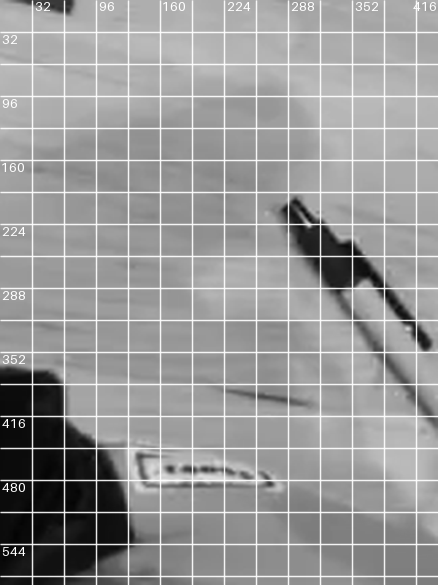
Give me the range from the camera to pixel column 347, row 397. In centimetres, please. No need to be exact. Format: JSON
{"result_cm": 31}
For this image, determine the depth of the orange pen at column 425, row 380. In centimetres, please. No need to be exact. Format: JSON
{"result_cm": 31}
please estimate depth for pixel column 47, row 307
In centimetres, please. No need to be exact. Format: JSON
{"result_cm": 28}
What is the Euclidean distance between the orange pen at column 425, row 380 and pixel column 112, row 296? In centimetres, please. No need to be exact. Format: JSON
{"result_cm": 10}
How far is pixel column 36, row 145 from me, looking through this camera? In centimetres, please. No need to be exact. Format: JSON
{"result_cm": 29}
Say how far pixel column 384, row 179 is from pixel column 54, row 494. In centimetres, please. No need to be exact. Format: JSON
{"result_cm": 21}
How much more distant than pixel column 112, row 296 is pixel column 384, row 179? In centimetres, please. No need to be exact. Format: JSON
{"result_cm": 5}
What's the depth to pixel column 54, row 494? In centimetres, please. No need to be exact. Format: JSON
{"result_cm": 15}
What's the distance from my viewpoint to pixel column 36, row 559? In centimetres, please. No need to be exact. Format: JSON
{"result_cm": 14}
